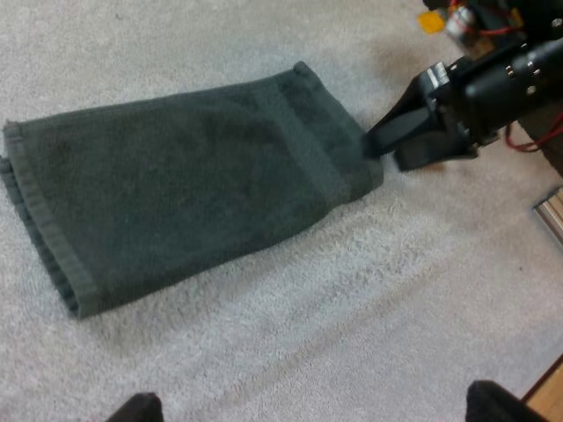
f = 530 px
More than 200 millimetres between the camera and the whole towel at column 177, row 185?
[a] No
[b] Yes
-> [b]
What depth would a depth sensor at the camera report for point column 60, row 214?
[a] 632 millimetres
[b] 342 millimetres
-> [b]
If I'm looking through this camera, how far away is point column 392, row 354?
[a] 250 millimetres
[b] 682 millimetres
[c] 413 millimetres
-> [c]
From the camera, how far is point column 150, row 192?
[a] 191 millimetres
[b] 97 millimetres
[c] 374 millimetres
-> [c]
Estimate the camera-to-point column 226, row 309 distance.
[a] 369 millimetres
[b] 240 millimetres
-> [a]
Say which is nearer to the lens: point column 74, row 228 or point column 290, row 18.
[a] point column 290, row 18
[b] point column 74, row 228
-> [b]
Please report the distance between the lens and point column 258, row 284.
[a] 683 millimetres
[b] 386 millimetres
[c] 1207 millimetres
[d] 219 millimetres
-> [b]
